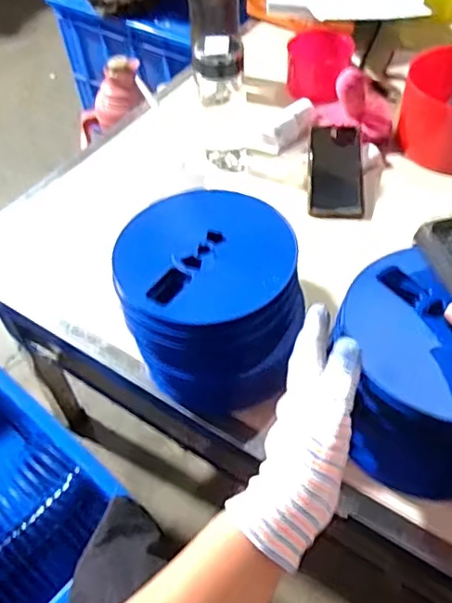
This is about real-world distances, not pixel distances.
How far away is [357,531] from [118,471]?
1.671ft

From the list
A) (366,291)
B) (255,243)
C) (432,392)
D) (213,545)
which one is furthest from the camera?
(255,243)

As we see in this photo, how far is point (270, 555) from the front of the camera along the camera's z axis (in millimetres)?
352

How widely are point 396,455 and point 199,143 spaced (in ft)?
1.81

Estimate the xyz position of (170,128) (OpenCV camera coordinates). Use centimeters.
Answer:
(-8.5, -26.3, 86.2)

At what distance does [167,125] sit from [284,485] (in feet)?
2.10

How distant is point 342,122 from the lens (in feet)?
2.75

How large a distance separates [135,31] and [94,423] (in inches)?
34.39

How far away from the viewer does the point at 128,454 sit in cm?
109.6

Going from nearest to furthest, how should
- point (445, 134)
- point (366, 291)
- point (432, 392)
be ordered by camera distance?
1. point (432, 392)
2. point (366, 291)
3. point (445, 134)

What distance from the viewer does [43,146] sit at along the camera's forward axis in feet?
5.71

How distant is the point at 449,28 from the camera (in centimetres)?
102.8

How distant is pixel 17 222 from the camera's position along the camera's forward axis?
78.7 cm

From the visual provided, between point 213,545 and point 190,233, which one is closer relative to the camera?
point 213,545

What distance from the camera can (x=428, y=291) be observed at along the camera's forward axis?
490mm

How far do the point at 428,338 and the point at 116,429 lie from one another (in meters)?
0.76

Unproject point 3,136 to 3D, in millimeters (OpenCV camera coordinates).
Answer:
(-662, -490, 1673)

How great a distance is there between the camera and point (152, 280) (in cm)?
52.1

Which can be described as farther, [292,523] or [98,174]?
[98,174]

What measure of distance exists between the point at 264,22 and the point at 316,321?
32.01 inches

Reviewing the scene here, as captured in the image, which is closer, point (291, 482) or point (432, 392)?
point (291, 482)

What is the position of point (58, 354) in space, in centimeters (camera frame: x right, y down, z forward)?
(-24.6, 7.8, 82.8)

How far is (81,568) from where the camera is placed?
54.7 cm
